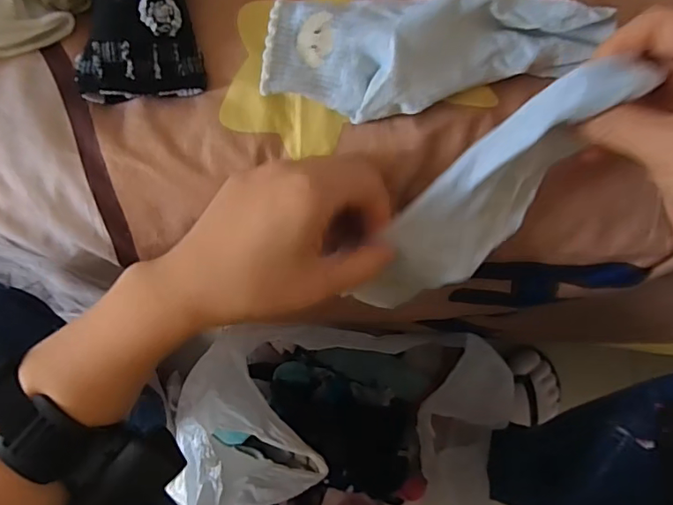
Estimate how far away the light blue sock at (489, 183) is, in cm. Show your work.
Edge pixels: (377, 307), (626, 58)
True size ≈ 19.5 cm
Size in pixels = √((626 - 377)² + (307 - 58)²) = 352 px
Focal length ≈ 510 px
Depth = focal length · true size / size in pixels = 510 · 19.5 / 352 = 28.3 cm
